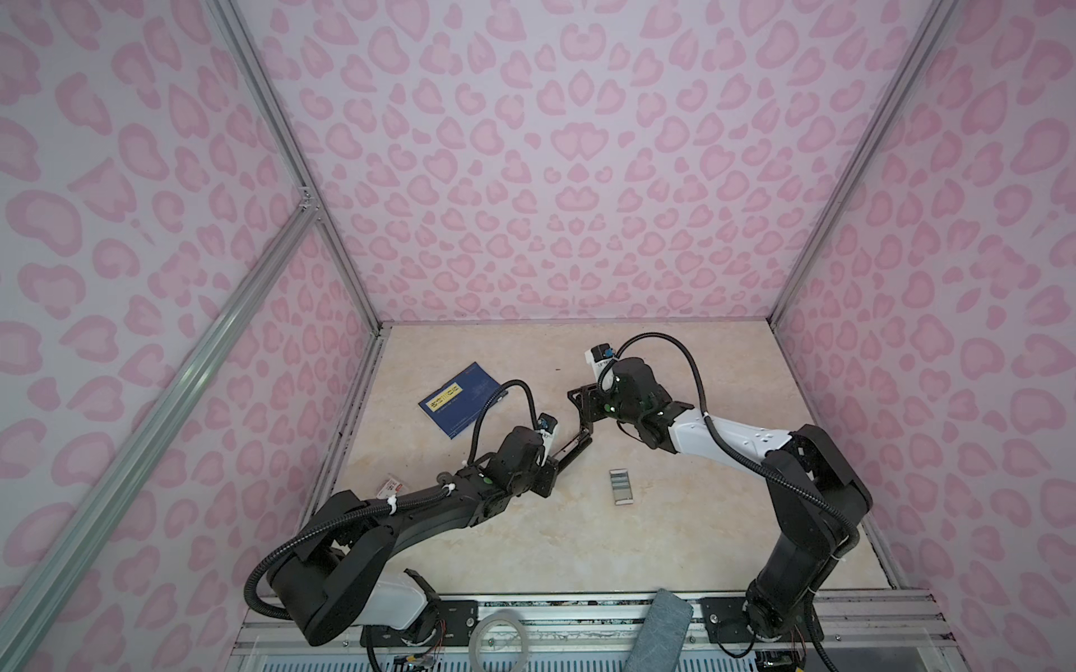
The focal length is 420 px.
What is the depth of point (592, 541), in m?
0.844
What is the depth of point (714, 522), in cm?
87.0
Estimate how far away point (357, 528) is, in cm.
47.7
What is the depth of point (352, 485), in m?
0.928
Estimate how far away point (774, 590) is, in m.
0.629
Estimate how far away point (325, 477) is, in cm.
97.4
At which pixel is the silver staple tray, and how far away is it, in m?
(620, 483), 0.915 m
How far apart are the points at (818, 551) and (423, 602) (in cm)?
54.4
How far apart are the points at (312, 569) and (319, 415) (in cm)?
64.2
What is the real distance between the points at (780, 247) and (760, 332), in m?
0.254
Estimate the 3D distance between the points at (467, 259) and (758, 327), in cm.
85.7
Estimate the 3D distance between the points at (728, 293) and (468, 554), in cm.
95.9
